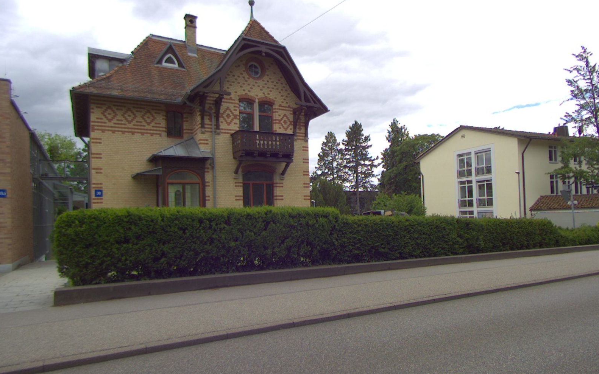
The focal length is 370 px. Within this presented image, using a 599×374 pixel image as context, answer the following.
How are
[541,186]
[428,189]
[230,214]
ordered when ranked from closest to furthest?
[230,214]
[541,186]
[428,189]

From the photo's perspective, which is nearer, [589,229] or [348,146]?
[589,229]

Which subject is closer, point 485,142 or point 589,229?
point 589,229

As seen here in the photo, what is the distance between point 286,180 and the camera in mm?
19296

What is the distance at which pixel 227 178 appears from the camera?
1769 centimetres

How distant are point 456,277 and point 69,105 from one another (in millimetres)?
18086

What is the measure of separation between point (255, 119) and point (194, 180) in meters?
4.14

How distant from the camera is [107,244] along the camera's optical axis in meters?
7.13

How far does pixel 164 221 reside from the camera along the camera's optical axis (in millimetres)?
7686

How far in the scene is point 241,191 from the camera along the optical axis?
18339 millimetres

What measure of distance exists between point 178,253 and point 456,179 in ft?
120

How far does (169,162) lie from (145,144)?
6.26 feet

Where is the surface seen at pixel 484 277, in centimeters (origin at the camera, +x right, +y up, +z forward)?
(419, -198, 834)

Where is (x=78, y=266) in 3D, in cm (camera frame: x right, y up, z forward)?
(-415, -143, 699)

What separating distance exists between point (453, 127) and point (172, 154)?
31.7 meters

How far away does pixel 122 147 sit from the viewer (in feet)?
55.0

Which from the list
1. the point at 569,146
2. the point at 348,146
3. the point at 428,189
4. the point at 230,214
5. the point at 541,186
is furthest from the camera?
the point at 348,146

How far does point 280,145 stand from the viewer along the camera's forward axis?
18044 millimetres

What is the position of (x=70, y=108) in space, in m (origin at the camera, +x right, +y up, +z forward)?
(-11.12, 3.64, 18.40)

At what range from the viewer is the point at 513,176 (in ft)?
109

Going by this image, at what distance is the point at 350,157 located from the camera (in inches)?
2672

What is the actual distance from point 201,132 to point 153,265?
10215 mm

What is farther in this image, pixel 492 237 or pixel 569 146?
pixel 569 146
